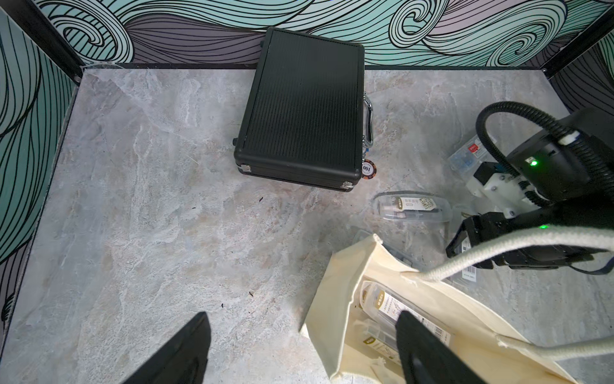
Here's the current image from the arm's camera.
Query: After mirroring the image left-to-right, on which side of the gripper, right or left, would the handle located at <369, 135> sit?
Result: left
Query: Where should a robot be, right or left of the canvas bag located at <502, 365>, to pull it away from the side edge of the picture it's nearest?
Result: left
